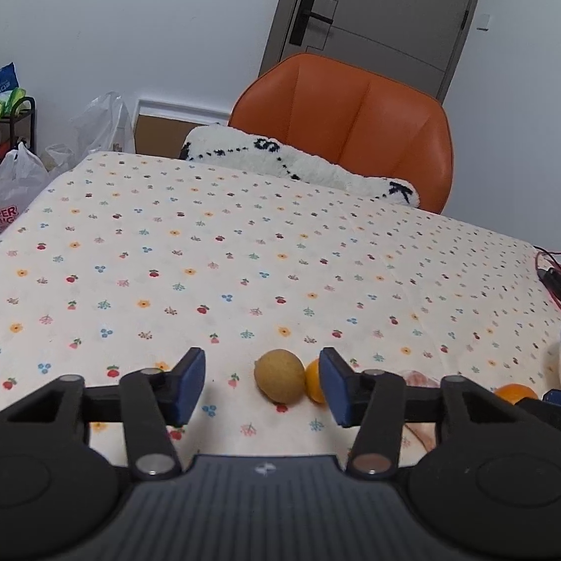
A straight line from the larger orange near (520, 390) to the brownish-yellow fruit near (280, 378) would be 156 millimeters long.
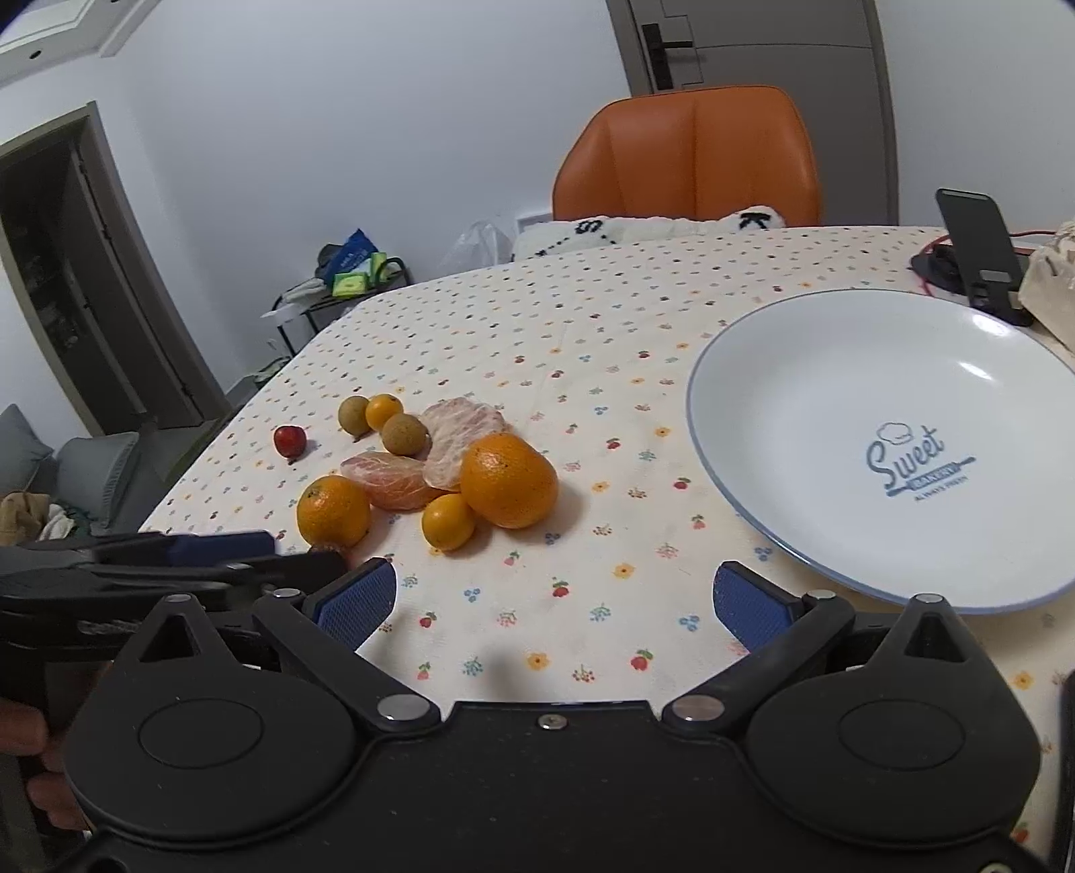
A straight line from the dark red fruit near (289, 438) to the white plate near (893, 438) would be 362 millimeters long.
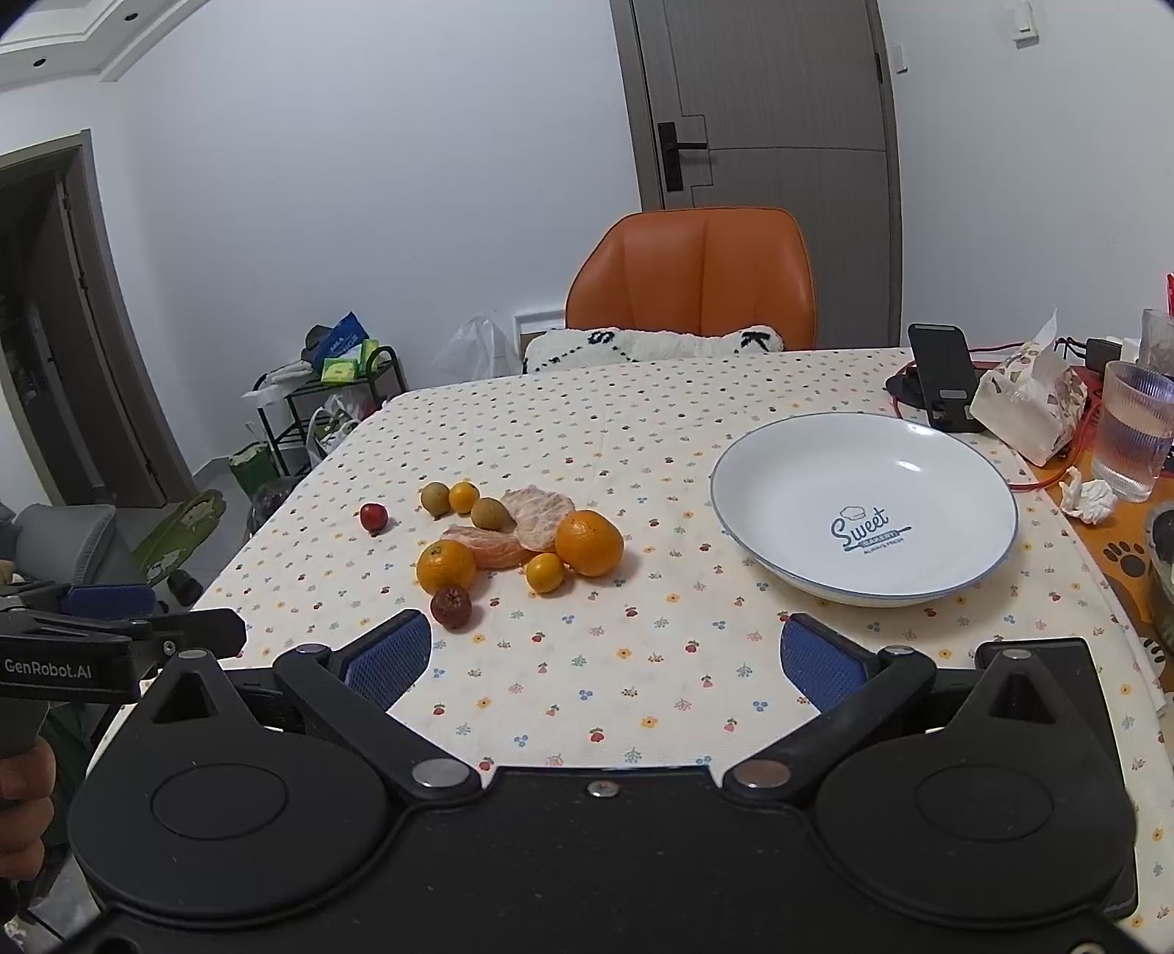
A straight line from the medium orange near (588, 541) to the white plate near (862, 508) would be 190 millimeters long.
